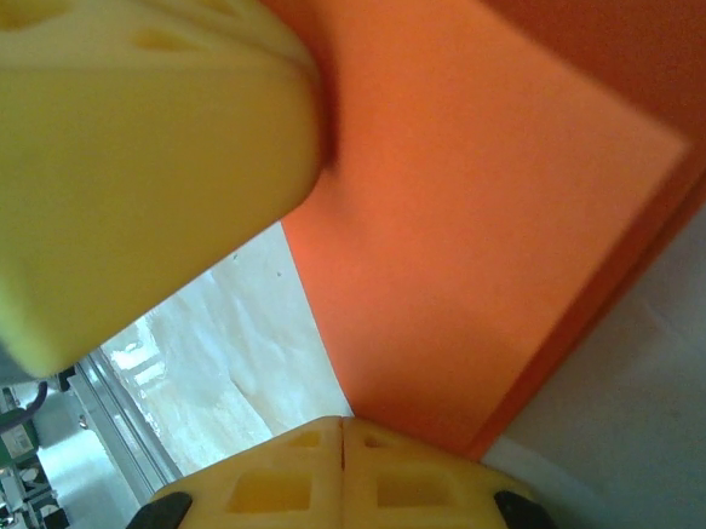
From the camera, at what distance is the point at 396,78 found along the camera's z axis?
5.2 centimetres

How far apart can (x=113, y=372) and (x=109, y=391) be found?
0.098 ft

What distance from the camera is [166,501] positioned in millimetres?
61

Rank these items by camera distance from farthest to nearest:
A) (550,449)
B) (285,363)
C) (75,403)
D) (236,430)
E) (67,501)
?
(67,501)
(75,403)
(236,430)
(285,363)
(550,449)

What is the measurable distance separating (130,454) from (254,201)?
0.835 feet

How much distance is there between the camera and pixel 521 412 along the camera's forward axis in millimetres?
65

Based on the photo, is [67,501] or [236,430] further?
[67,501]

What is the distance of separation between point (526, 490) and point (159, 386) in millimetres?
149

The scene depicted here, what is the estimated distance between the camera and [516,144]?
0.156ft

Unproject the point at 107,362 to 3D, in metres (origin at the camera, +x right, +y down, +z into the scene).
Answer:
(-0.119, 0.048, 0.227)

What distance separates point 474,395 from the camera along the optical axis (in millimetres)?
67

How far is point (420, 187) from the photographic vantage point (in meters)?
0.057

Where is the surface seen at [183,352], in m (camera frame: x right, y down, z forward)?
(-0.054, 0.028, 0.149)

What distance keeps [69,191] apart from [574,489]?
0.067 m

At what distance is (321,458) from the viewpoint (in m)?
0.074

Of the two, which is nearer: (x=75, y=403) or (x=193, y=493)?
(x=193, y=493)

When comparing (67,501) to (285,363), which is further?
(67,501)

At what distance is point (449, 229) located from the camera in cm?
5.7

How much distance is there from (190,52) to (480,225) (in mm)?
35

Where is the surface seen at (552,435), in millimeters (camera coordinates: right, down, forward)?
(26, 22, 62)

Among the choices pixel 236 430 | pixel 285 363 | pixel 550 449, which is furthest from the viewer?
pixel 236 430

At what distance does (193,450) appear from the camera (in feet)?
0.554

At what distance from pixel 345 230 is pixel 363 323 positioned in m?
0.016
